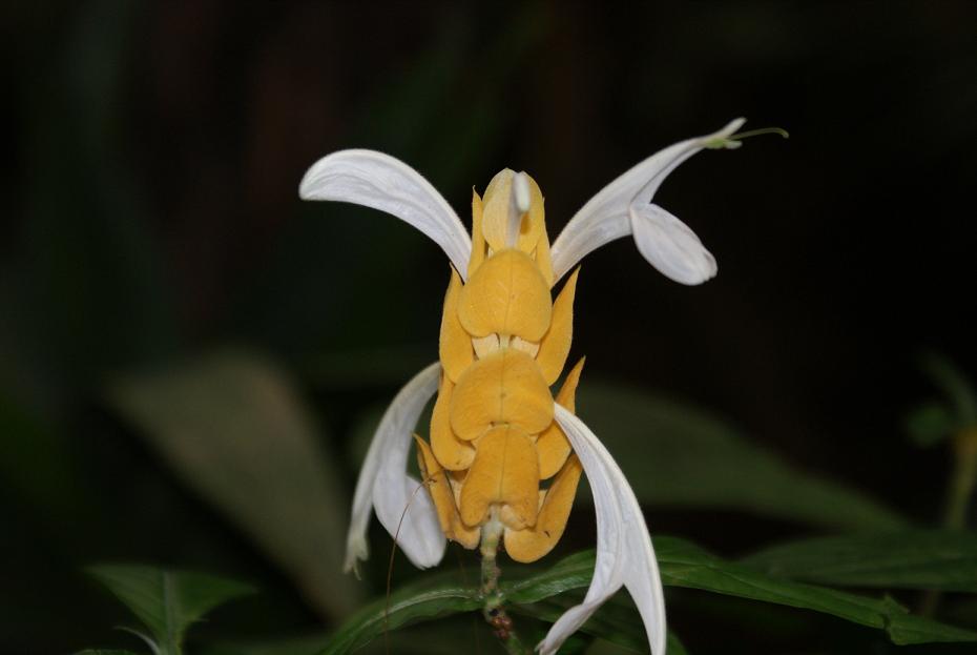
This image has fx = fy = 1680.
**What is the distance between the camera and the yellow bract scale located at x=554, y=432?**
27.9 centimetres

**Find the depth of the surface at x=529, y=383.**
26.9 centimetres

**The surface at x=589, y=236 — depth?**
28.6 centimetres

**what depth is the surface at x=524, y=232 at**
28.2 centimetres

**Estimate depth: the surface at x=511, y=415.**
27.0 centimetres

